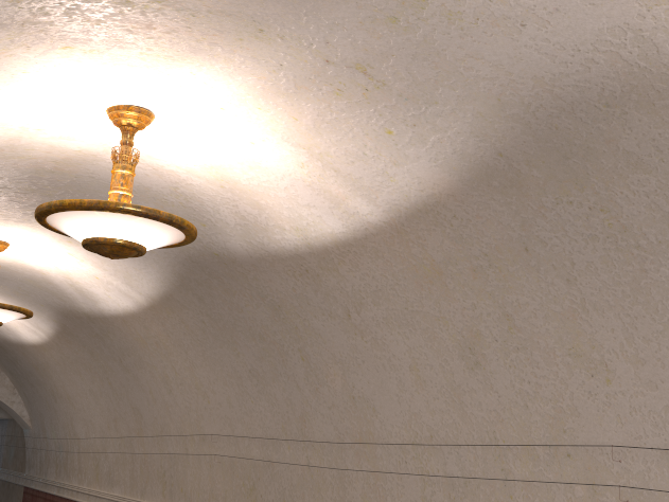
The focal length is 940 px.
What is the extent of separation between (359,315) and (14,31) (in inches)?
143

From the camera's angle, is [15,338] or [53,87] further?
[15,338]

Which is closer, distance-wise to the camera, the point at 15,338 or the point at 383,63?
the point at 383,63

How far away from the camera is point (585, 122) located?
456 cm

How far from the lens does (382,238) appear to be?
6.41 metres

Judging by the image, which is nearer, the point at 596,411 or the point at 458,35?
the point at 458,35

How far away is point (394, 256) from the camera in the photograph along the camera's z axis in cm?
646

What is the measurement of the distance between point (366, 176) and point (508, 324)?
1291 mm

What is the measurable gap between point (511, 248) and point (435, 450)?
214 centimetres

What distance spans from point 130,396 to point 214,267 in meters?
5.15

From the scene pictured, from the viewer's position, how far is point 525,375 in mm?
6044

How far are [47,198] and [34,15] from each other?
4.02m

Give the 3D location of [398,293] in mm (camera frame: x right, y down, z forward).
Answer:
(450, 307, 6724)

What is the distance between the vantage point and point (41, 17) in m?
4.40

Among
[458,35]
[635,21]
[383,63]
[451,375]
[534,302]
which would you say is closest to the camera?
[635,21]

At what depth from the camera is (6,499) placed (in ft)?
68.8

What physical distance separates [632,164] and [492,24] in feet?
3.21

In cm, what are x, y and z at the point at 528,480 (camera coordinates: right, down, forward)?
(127, 151, 621)

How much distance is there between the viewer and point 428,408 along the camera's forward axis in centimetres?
703

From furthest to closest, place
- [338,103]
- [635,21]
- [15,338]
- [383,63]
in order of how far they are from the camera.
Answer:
[15,338] > [338,103] > [383,63] > [635,21]

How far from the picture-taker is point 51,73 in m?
5.22

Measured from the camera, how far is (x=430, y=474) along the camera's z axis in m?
7.14

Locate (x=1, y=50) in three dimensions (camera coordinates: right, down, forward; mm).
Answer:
(-1678, -1014, 4689)
